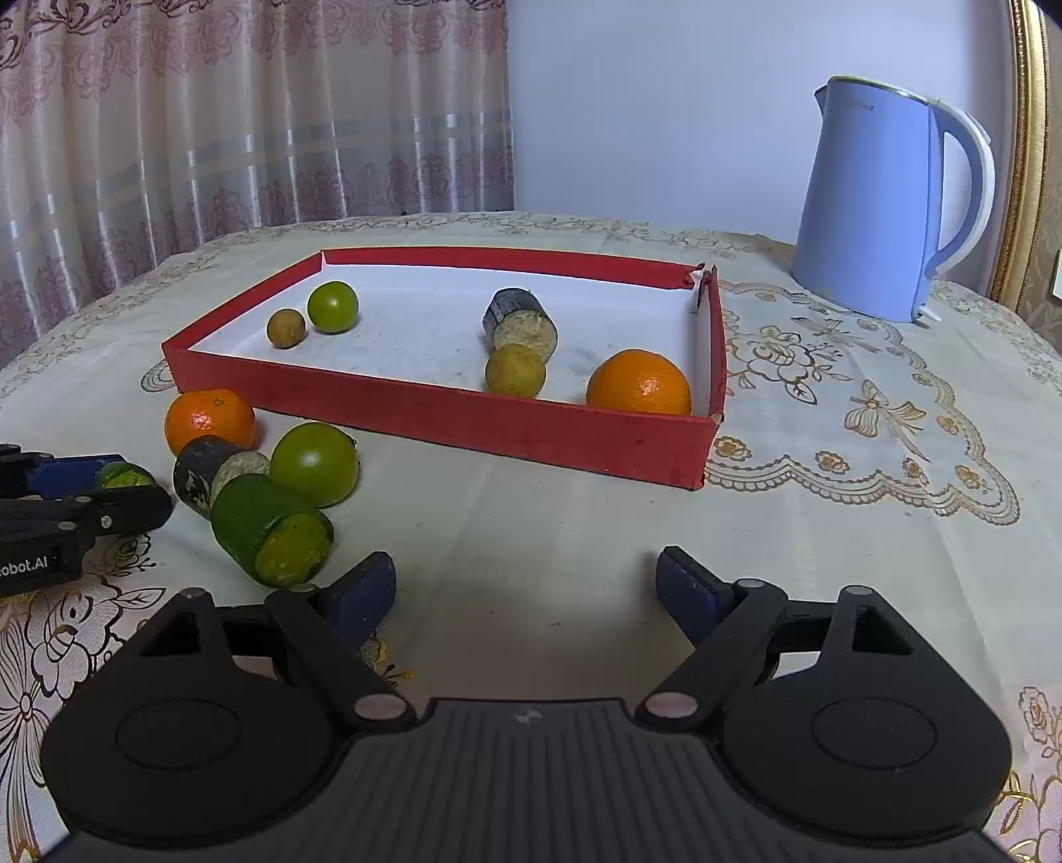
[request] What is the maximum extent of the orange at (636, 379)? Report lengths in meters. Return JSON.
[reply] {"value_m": 0.040}
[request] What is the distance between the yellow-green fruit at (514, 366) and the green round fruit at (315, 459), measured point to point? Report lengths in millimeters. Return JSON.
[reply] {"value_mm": 101}
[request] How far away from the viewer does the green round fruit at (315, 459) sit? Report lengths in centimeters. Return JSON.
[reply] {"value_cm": 17.5}
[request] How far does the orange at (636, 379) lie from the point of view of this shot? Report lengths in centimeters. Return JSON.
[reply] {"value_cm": 18.9}
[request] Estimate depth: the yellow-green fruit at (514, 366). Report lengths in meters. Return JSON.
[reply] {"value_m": 0.230}
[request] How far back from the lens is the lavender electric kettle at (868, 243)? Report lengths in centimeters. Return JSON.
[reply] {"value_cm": 35.3}
